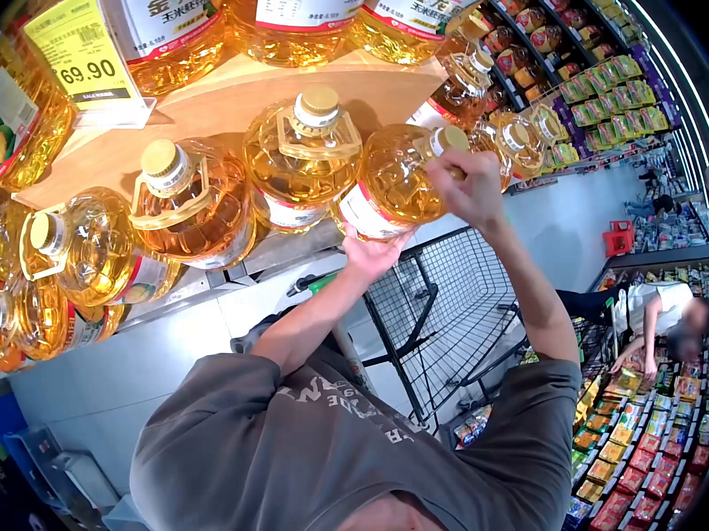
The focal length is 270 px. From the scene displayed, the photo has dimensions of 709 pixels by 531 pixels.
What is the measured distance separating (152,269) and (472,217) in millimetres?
461

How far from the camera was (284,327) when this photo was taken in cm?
38.7

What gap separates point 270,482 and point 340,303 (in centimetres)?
31.7

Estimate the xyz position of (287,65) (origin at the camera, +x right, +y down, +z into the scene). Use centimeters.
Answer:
(-8.9, -28.2, 29.6)

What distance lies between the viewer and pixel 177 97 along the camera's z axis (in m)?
0.25

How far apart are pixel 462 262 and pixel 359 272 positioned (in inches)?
35.76

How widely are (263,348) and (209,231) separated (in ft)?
0.60

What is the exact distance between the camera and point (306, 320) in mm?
399

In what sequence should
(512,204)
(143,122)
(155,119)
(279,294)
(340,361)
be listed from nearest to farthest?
(143,122) → (155,119) → (340,361) → (279,294) → (512,204)

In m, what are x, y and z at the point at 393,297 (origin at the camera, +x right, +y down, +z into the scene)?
(0.163, 0.133, 1.130)

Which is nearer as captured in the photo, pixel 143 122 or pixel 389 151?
pixel 143 122

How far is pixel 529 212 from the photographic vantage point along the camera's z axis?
1.99 m

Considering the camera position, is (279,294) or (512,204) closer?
(279,294)

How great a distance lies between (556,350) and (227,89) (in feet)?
1.82

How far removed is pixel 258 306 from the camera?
1319 mm

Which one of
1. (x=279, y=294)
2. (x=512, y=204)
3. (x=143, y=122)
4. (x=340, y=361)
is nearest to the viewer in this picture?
(x=143, y=122)

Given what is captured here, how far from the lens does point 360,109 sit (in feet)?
1.53

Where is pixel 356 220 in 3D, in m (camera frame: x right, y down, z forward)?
(0.003, -0.084, 0.502)

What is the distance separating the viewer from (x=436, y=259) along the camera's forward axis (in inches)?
48.69

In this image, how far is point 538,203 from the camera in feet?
6.74

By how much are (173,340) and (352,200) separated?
138.5 cm

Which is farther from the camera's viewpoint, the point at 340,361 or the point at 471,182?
the point at 340,361

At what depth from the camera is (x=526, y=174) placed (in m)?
0.57
